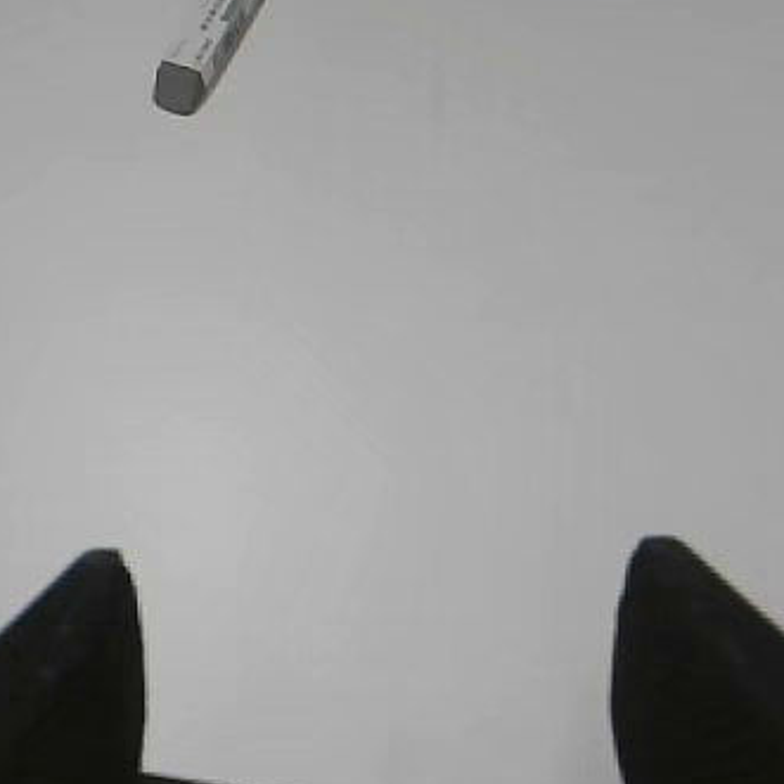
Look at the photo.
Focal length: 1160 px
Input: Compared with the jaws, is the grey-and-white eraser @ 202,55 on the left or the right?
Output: left
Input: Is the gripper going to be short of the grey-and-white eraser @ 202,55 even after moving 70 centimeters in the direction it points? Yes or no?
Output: No
